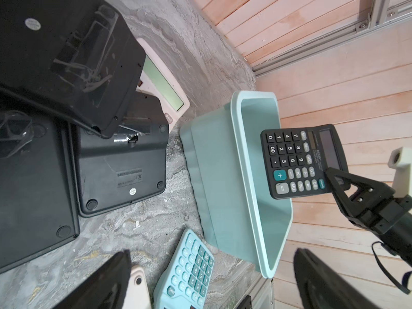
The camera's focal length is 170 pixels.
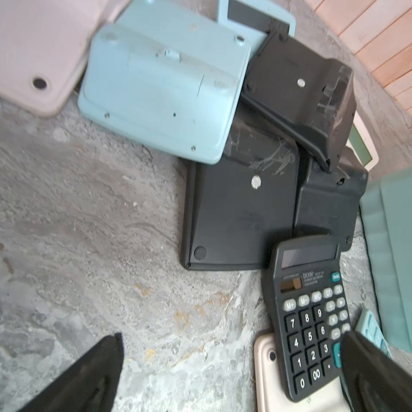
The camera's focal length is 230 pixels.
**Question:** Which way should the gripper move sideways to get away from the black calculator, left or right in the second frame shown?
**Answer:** Left.

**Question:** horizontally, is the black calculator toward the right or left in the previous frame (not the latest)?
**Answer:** Right.

